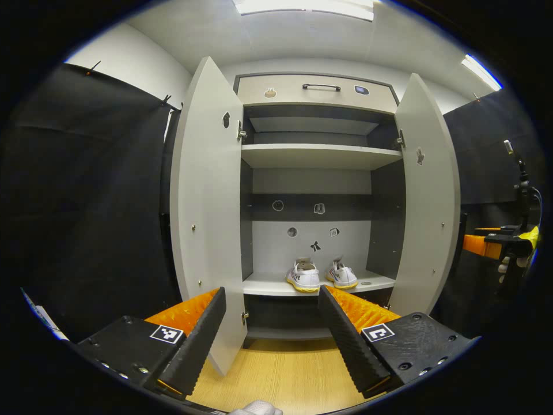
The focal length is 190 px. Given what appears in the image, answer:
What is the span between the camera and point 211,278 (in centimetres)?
28.1

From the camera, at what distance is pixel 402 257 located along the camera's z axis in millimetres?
419

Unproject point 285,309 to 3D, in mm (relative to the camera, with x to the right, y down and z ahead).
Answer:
(35, 447, 613)

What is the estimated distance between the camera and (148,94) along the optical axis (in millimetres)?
679

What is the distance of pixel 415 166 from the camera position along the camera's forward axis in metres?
0.381

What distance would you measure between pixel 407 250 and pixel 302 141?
0.568 metres

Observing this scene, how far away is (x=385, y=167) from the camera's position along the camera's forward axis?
560 mm

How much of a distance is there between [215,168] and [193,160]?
0.077 metres

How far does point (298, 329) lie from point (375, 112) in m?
0.823

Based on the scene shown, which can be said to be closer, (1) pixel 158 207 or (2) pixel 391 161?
(2) pixel 391 161

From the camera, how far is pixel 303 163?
0.597 meters

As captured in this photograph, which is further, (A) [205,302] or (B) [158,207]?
(B) [158,207]

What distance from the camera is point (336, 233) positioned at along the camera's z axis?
0.683m

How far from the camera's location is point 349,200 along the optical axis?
26.79 inches

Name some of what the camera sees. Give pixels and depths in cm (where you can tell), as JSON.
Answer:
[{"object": "wooden floor", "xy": [283, 374]}, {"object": "shoe cabinet", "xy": [318, 92], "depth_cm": 42.7}]

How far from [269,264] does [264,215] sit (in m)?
0.225

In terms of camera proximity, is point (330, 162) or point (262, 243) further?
point (262, 243)

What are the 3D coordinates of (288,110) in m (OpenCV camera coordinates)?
(0.038, -0.334, 0.486)
